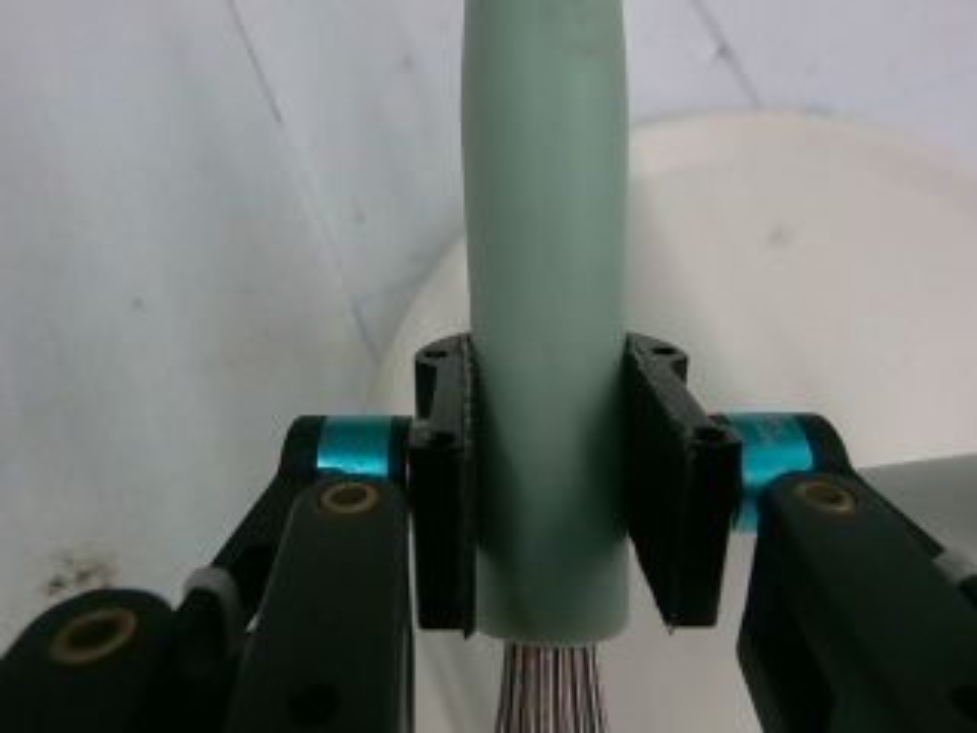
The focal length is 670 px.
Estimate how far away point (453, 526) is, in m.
0.075
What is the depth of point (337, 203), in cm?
17.2
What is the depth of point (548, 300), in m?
0.089
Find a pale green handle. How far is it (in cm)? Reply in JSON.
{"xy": [544, 120], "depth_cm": 8.4}
